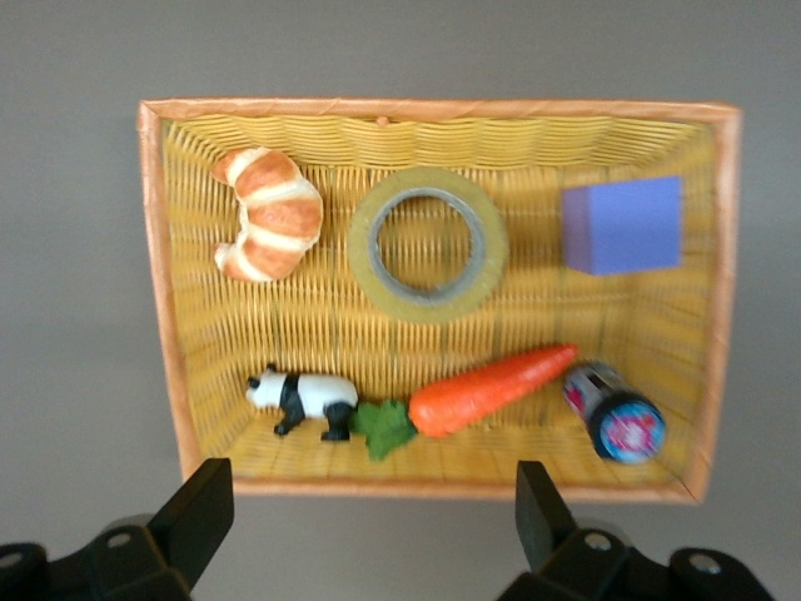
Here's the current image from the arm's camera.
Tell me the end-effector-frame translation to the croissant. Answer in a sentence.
Head 7.6 cm left, 11.9 cm up and 18.2 cm forward.
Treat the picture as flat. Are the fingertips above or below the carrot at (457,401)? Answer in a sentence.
The fingertips appear below the carrot at (457,401) in the picture.
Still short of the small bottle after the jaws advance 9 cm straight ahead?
yep
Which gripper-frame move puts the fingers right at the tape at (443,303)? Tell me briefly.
Looks like 3.8 cm right, 4.7 cm up and 18.9 cm forward.
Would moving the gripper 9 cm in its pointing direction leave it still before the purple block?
yep
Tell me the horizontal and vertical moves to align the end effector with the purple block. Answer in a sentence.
Correction is 15.4 cm right and 9.9 cm up.
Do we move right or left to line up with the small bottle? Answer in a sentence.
Pretty sure it's right.
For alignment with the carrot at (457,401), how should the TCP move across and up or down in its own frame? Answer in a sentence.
To line the gripper up with the carrot at (457,401) in its own frame, it should move 5.1 cm right and 3.1 cm down.
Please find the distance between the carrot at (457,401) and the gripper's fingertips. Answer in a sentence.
The gap is 22.1 cm.
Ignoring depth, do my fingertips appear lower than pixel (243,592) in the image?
Nope.
